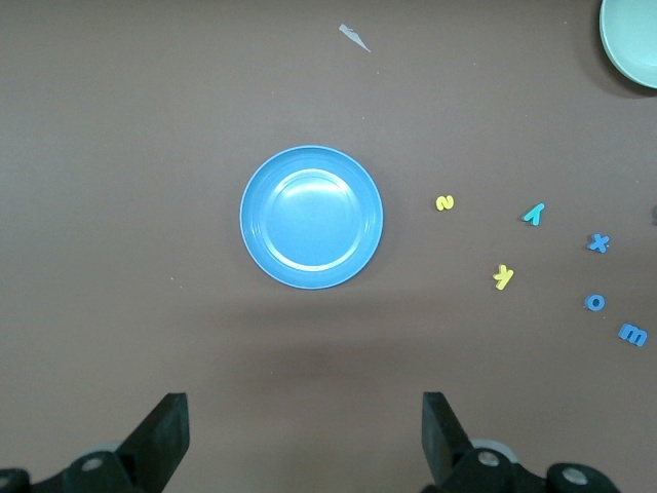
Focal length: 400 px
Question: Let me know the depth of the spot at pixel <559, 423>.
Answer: That's 23.8 inches.

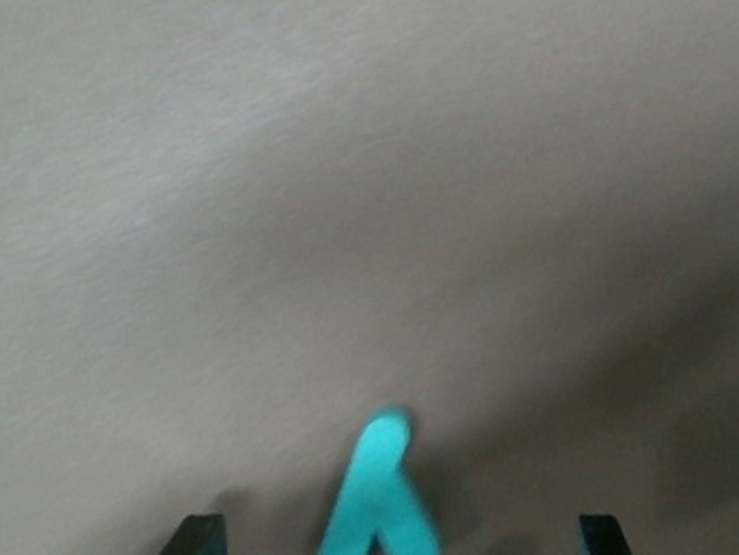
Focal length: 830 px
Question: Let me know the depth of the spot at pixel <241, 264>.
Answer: That's 6.4 inches.

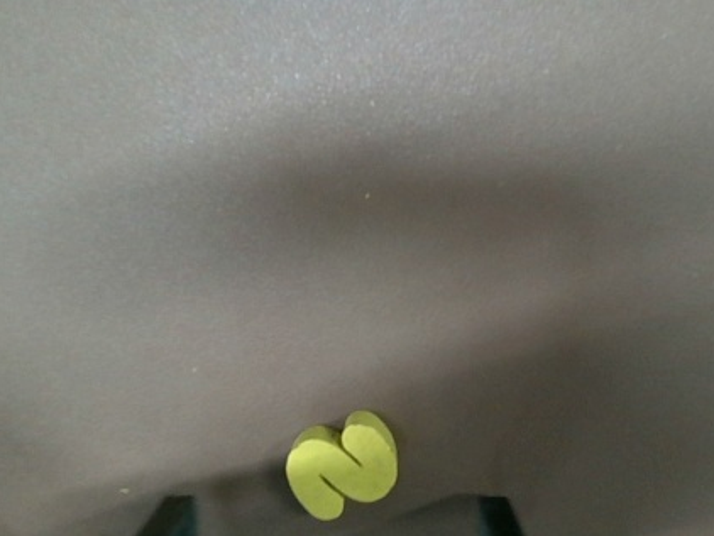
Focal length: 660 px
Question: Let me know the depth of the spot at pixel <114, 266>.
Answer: That's 5.7 inches.

